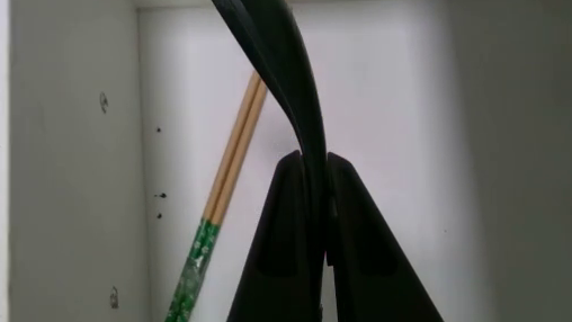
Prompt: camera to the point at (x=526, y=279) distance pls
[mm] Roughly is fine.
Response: ~244 mm

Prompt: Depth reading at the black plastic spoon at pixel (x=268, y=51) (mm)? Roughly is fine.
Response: ~92 mm

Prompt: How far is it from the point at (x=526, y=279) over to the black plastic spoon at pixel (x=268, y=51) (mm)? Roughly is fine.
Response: ~252 mm

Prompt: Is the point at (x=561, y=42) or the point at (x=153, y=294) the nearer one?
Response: the point at (x=153, y=294)

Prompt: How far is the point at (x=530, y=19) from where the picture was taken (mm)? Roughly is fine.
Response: ~272 mm

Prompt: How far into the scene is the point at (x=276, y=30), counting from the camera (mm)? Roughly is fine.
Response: ~91 mm

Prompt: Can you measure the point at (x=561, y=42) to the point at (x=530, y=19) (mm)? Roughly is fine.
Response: ~27 mm

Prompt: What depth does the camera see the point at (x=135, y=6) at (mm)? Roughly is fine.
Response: ~254 mm

